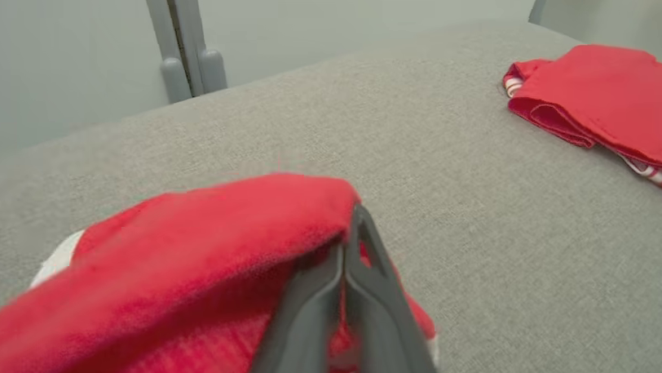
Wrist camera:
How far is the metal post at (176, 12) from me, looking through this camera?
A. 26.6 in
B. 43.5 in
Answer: A
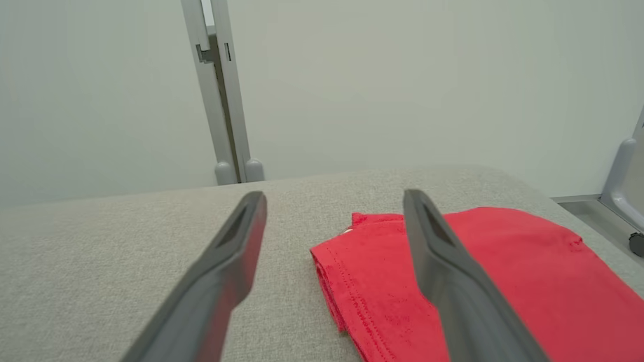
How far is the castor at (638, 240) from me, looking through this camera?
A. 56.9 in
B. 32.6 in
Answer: B
